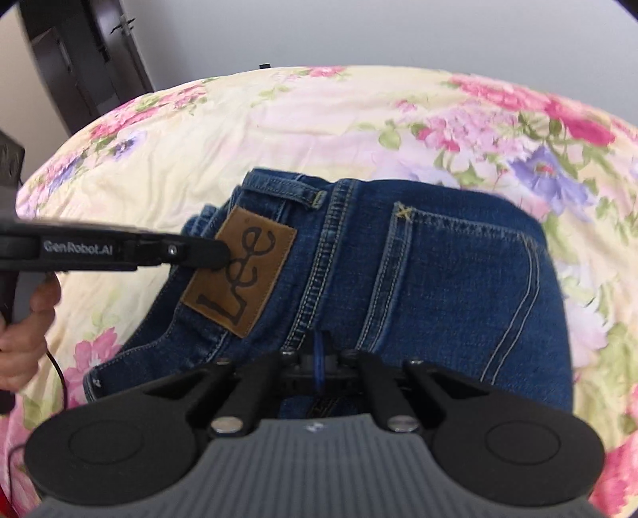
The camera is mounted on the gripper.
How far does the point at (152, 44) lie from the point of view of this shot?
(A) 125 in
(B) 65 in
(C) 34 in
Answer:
B
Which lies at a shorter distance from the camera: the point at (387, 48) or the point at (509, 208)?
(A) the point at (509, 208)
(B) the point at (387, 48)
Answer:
A
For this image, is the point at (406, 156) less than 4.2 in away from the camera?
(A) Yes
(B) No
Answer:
B
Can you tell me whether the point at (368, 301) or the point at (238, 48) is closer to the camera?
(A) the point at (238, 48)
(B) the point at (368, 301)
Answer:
B
